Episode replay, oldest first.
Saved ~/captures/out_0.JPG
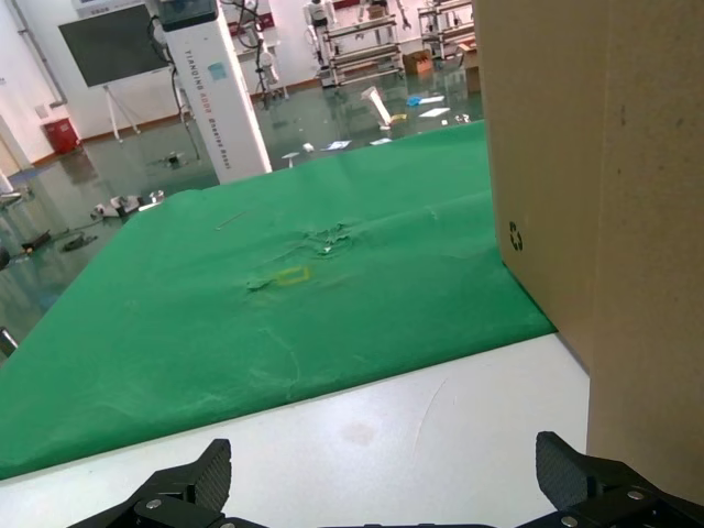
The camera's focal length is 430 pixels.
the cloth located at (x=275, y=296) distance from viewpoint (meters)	0.431
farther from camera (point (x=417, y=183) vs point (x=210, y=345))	point (x=417, y=183)
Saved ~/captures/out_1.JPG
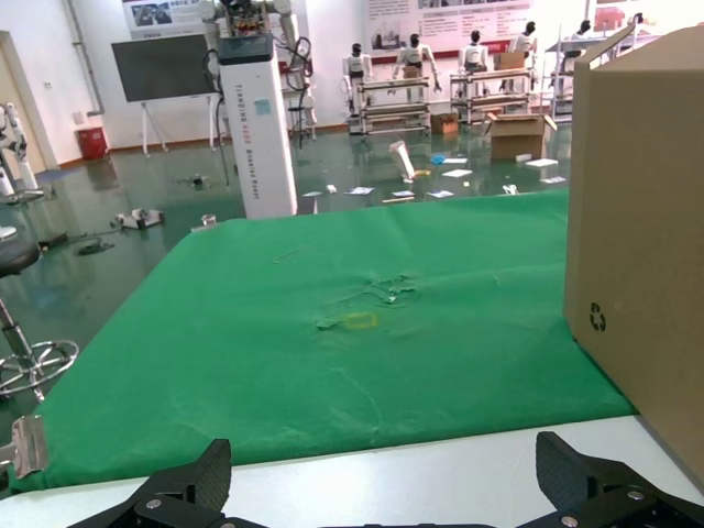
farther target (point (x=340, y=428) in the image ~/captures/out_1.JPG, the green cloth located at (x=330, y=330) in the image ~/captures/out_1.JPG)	green cloth located at (x=330, y=330) in the image ~/captures/out_1.JPG
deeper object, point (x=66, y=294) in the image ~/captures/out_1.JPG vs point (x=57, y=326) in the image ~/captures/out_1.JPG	point (x=66, y=294) in the image ~/captures/out_1.JPG
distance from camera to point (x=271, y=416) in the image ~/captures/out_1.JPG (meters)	0.346
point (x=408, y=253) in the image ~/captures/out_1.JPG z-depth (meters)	0.634
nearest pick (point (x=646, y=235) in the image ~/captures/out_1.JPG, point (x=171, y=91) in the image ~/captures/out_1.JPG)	point (x=646, y=235) in the image ~/captures/out_1.JPG
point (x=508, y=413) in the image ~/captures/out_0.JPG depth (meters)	0.264
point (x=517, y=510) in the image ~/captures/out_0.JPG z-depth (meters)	0.213
